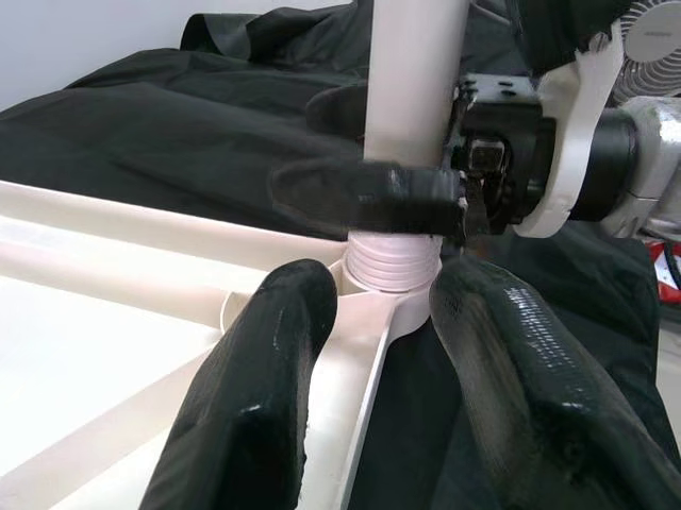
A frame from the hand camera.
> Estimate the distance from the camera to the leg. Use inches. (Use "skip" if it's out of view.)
6.1 in
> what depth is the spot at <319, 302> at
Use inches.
3.5 in
